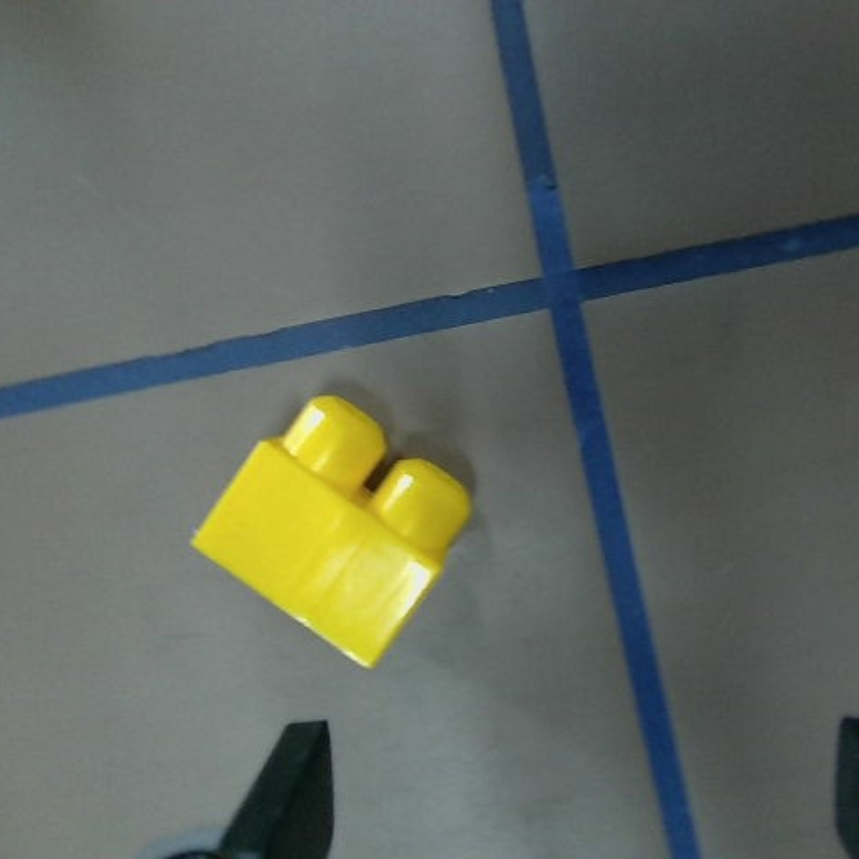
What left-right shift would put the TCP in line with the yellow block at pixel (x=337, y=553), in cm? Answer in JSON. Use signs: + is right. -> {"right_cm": -6.6}
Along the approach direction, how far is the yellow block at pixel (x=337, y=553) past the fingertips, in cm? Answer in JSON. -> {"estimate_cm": 7.5}
